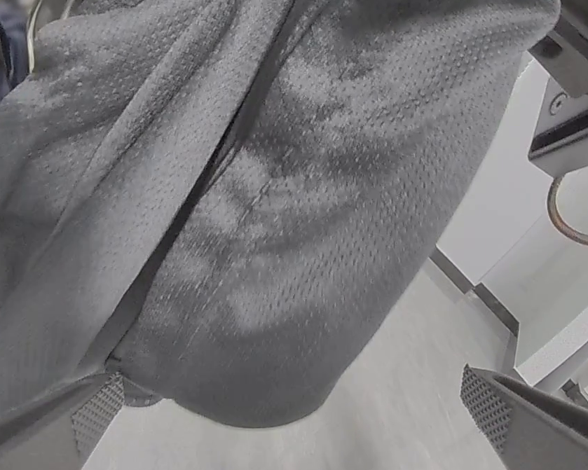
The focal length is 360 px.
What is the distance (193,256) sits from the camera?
0.084m

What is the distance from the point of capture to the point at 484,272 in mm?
2349

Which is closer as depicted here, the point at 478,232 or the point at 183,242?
the point at 183,242

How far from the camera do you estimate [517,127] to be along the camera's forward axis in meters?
2.110

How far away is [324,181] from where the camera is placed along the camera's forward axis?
0.261 ft

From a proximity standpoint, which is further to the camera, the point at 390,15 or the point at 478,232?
the point at 478,232

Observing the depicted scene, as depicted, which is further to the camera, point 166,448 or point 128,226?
point 166,448

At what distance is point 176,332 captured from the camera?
3.52 inches

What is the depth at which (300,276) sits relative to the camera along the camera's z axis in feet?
0.289

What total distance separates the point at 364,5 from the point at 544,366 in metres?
2.024

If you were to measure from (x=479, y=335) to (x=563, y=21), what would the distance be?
2.138 metres

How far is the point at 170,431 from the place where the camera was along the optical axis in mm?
555

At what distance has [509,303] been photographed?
242.9cm

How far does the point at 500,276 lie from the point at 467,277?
298mm

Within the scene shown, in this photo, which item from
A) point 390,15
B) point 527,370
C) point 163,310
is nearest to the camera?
point 390,15

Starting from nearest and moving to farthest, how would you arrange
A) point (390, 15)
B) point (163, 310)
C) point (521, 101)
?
point (390, 15) → point (163, 310) → point (521, 101)

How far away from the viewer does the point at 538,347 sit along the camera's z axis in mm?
1589

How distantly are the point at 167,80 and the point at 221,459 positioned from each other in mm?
659

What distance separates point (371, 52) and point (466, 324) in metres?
2.112

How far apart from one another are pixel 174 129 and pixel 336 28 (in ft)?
0.136

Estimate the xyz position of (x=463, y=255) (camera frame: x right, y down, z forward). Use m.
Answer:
(1.154, 0.156, 2.370)

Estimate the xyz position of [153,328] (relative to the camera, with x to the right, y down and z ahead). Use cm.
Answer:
(-3.6, 2.4, 8.9)

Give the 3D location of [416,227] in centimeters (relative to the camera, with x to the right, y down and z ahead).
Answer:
(3.0, -0.2, 8.8)
